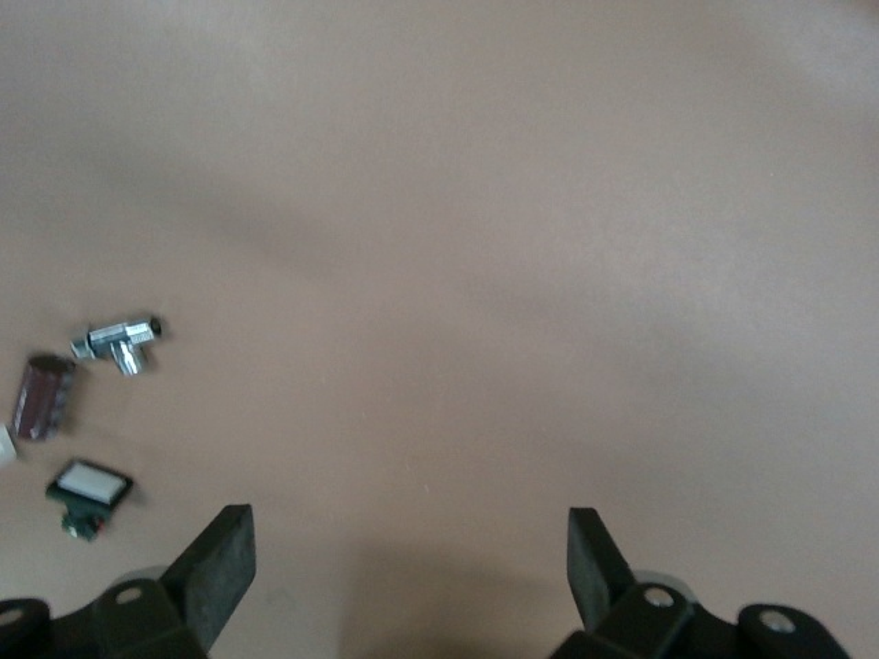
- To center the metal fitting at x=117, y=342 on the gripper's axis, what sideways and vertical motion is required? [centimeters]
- 22.4cm to the left, then 3.8cm up
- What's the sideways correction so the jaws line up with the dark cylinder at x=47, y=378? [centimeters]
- 27.5cm to the left
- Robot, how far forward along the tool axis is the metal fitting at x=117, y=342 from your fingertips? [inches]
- 8.6in
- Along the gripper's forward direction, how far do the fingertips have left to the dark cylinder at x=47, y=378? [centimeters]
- 21.6cm
